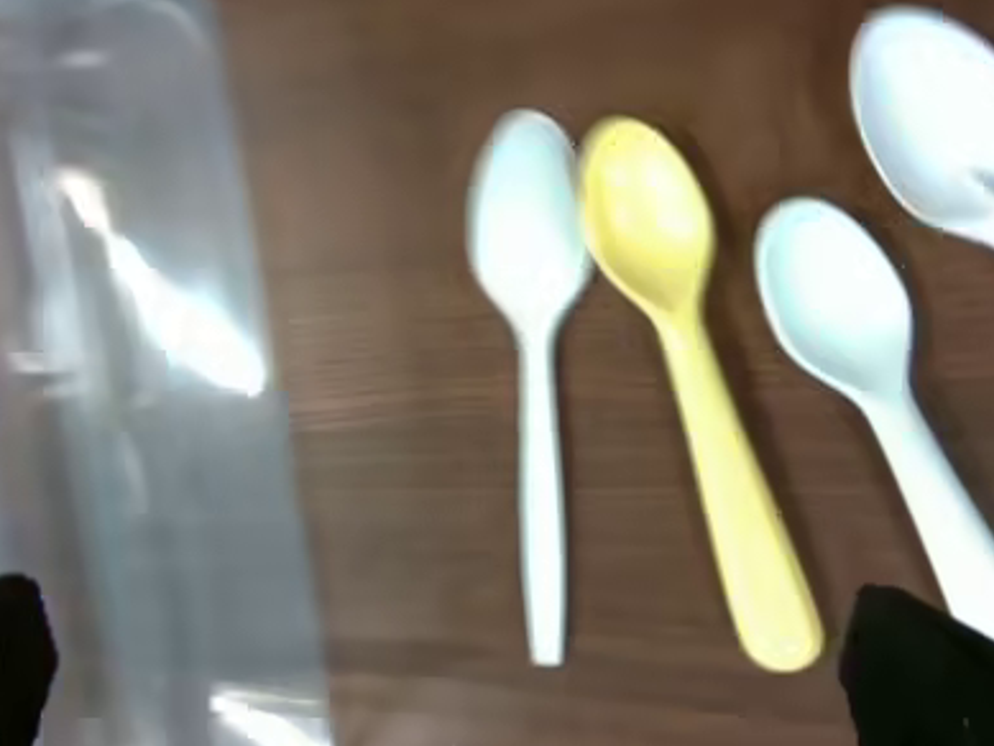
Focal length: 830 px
### wondering how long the yellow handle at (762, 576) is
about 104 mm

### The yellow handle at (762, 576): how wide?
about 18 mm

### What depth does the camera see the white spoon at (949, 116) at?
about 215 mm

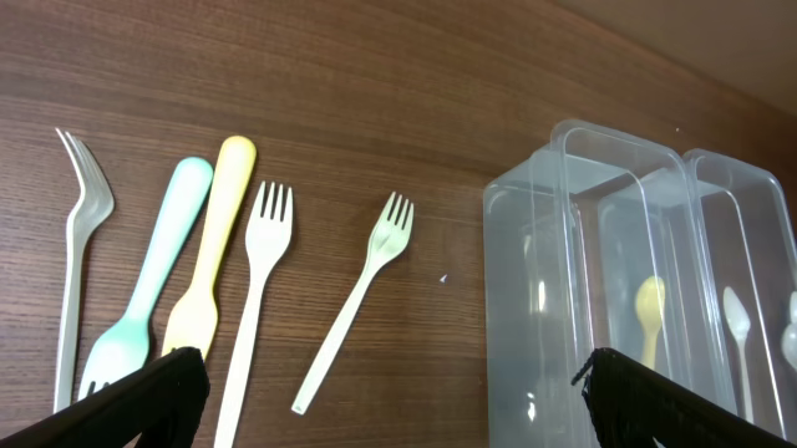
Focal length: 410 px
### wondering how long the pale blue handle at (189, 186) is
about 101 mm

### What depth does the camera see the white spoon at (737, 317) at?
about 375 mm

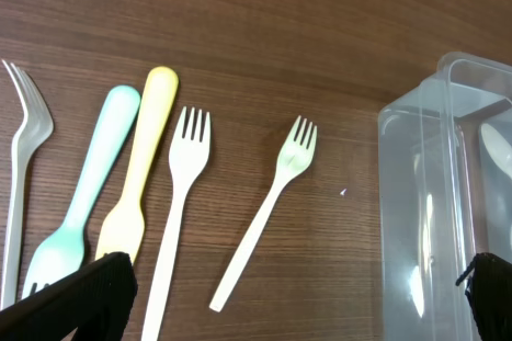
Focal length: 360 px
### What depth does the camera see the pale blue handle at (120, 110) at?
about 248 mm

